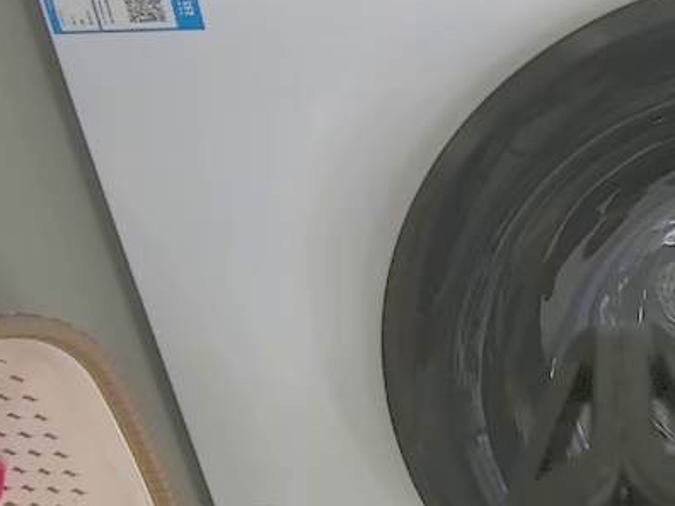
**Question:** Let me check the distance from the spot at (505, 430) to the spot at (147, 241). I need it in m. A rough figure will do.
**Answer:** Approximately 0.26 m.

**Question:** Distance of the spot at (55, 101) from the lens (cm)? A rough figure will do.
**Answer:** Approximately 61 cm.

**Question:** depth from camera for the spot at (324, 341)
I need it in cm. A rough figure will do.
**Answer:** 57 cm.

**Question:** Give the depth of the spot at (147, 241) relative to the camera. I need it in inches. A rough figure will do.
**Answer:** Somewhere near 24 in.

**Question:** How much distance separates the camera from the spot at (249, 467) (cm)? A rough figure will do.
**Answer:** That's 66 cm.

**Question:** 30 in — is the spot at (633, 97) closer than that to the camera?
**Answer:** Yes.

